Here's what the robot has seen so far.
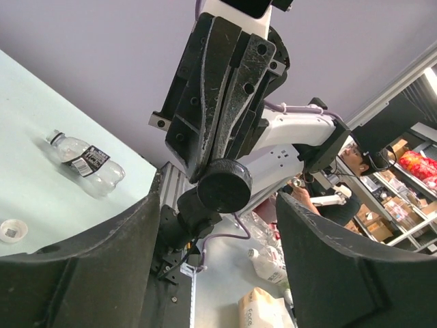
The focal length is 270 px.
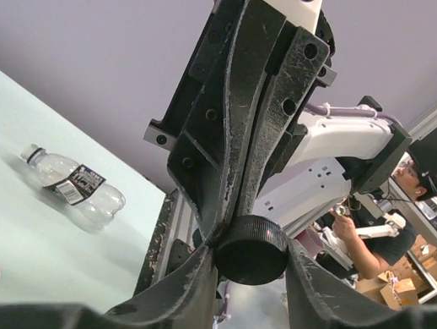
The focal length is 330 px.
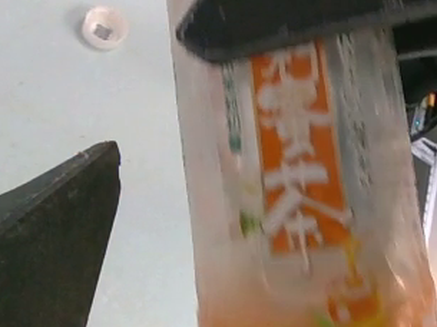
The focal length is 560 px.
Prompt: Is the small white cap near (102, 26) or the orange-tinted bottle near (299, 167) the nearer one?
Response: The orange-tinted bottle

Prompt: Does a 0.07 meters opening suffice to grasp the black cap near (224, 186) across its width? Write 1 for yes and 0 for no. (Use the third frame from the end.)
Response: 1

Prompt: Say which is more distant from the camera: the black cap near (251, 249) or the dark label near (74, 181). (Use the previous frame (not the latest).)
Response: The dark label

